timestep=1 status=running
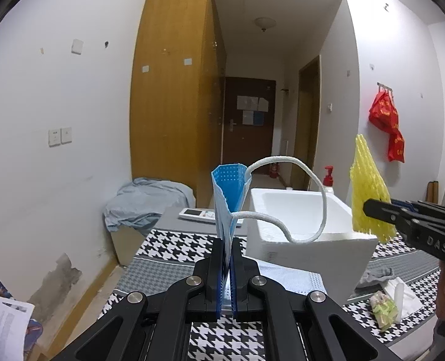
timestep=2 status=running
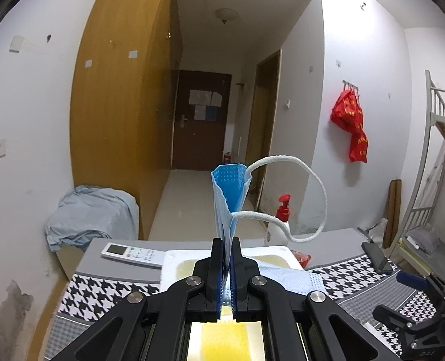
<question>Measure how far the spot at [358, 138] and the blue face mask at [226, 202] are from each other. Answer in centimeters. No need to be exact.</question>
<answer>I'd say 164 centimetres.</answer>
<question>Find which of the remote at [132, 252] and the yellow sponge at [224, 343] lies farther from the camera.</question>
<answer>The remote is further.</answer>
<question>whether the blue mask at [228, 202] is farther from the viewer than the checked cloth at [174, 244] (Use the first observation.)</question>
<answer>No.</answer>
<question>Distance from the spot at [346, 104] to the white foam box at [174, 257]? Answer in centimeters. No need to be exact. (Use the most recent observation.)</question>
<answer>They're about 151 centimetres apart.</answer>
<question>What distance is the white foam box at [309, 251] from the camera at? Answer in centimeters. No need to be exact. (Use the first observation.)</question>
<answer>19 centimetres, roughly.</answer>
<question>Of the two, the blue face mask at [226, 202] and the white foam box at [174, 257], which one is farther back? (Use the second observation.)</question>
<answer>The white foam box is further.</answer>
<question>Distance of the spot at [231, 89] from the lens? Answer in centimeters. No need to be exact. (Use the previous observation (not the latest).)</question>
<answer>Its depth is about 361 centimetres.</answer>
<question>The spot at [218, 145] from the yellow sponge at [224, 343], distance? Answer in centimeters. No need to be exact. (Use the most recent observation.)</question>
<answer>Roughly 377 centimetres.</answer>
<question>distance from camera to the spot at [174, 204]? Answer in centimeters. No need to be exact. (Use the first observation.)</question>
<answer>That's 124 centimetres.</answer>
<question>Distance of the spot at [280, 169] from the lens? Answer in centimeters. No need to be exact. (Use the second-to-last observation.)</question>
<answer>It's about 368 centimetres away.</answer>
